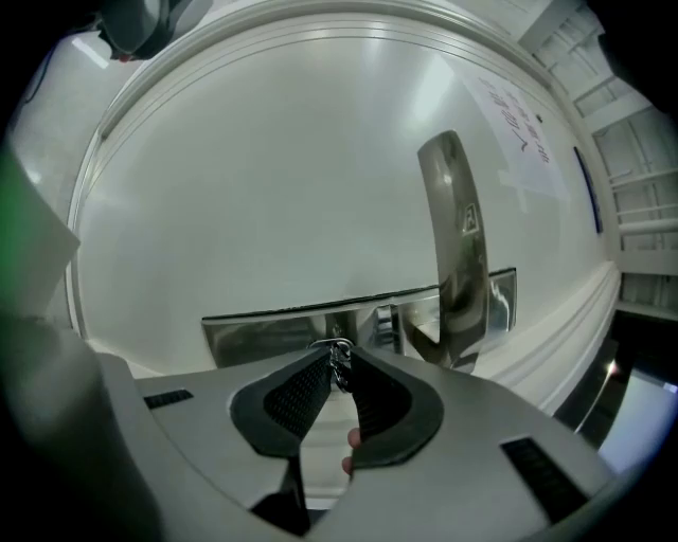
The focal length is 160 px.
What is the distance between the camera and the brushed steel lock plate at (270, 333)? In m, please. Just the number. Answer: 0.124
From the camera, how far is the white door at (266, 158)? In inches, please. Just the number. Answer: 5.0
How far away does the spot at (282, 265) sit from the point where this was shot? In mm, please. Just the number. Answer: 131
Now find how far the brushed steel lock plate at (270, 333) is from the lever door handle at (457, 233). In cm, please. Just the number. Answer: 14.8
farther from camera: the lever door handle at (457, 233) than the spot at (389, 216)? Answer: no
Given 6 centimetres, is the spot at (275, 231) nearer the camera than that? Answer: no
